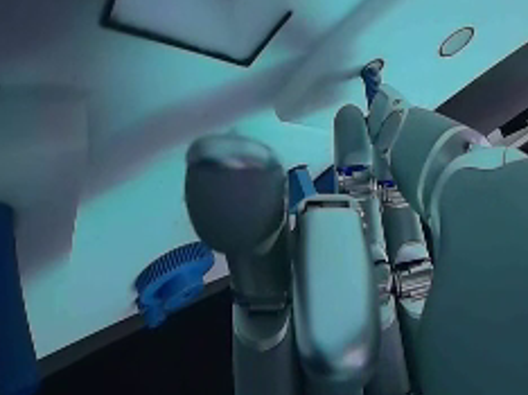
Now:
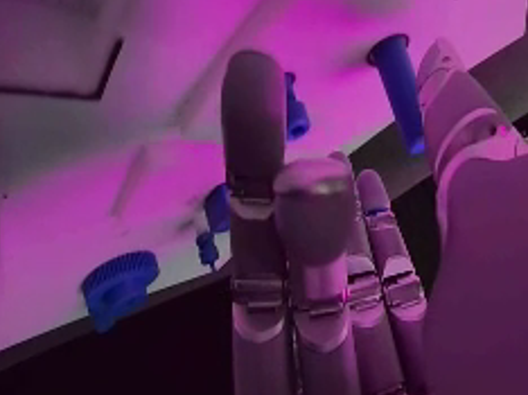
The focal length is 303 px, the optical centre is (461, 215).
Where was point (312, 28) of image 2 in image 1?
[409, 20]
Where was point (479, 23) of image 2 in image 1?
[522, 17]
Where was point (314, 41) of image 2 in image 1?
[407, 32]
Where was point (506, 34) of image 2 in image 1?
out of view
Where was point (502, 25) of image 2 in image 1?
out of view
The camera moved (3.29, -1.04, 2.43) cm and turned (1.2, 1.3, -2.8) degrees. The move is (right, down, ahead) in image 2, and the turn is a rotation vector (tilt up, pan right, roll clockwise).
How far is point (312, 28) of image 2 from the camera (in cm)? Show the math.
Same point in image 1: (409, 20)
Lens distortion: too large to triangulate
Depth ≈ 9.5 cm
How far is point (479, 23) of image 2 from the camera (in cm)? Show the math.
Same point in image 1: (522, 17)
Lens distortion: too large to triangulate
Depth ≈ 17.3 cm
